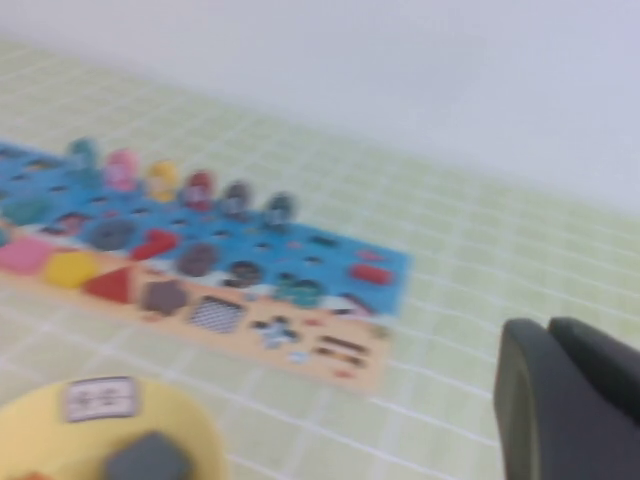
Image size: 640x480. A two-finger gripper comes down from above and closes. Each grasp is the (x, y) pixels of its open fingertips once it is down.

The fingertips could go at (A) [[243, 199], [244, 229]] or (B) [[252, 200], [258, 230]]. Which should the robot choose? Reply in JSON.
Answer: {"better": "A", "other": "blocked"}

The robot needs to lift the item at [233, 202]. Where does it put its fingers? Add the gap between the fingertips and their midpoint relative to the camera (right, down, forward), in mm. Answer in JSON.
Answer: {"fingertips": [[211, 210], [256, 216]], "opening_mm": 39, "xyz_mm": [-68, -29, 527]}

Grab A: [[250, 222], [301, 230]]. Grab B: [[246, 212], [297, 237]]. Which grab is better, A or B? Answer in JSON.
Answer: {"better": "A", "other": "blocked"}

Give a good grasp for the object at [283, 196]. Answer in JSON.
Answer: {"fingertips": [[254, 219], [298, 230]]}

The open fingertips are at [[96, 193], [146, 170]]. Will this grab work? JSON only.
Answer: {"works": true}

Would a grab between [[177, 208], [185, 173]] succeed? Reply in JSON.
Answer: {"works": false, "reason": "off_balance"}

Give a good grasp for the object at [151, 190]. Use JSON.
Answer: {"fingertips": [[108, 200], [142, 166]]}

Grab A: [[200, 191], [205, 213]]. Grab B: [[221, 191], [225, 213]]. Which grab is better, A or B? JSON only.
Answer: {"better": "A", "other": "slips"}

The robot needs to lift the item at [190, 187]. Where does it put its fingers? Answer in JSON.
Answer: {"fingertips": [[170, 209], [224, 194]]}

